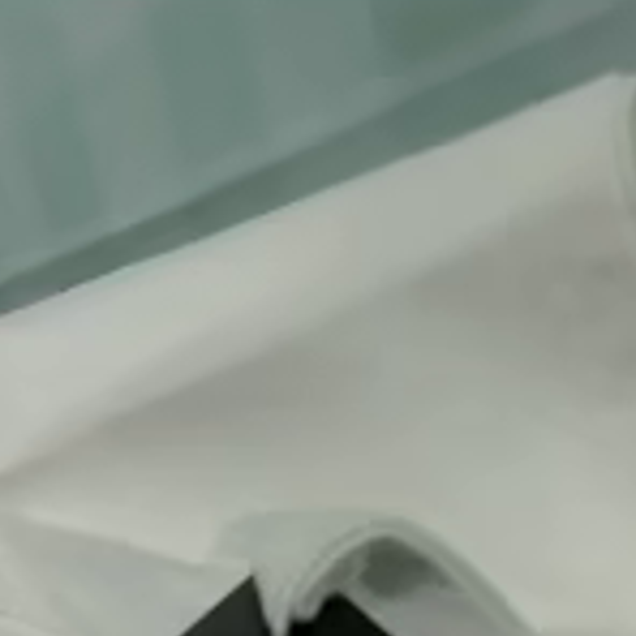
Estimate the camera's range to the spot at pixel <131, 186>. No need to be exact. Say it as you would aloud.

Thirty centimetres.

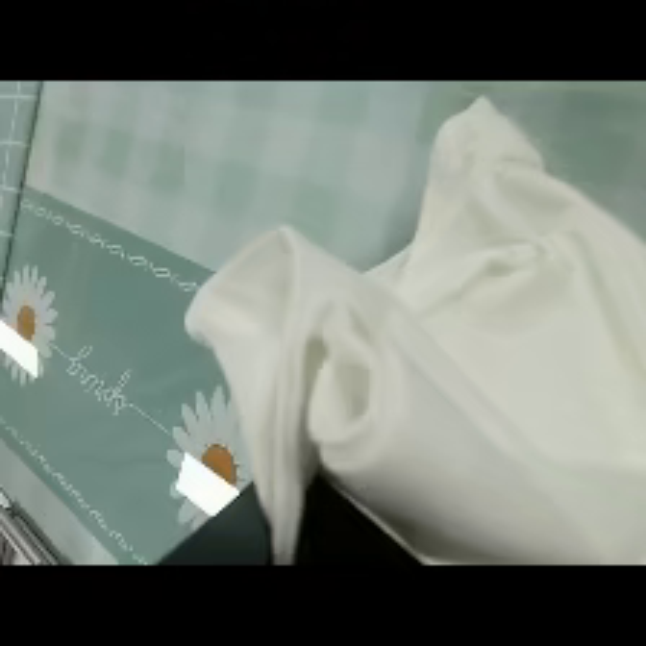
Estimate the camera's range to the spot at pixel <416, 131>. No need to be exact. Say it as you would aloud.

Thirty-seven centimetres.

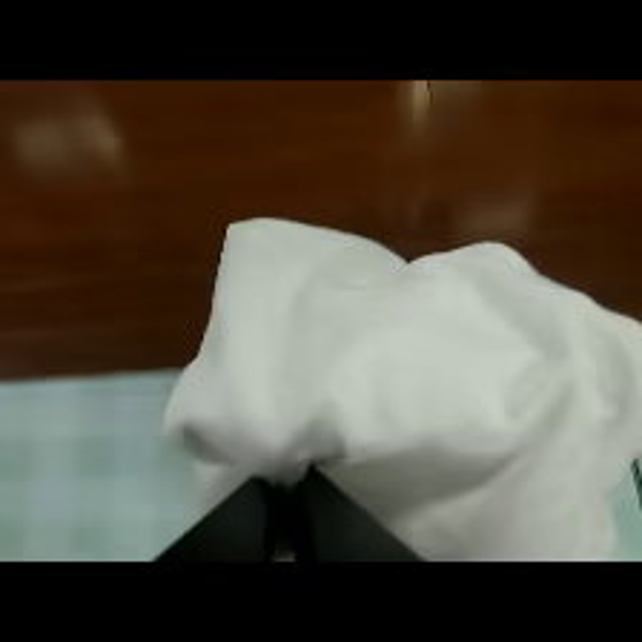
Estimate the camera's range to the spot at pixel <451, 127>. No need to be exact. Say it as you would aloud.

Sixty-three centimetres.

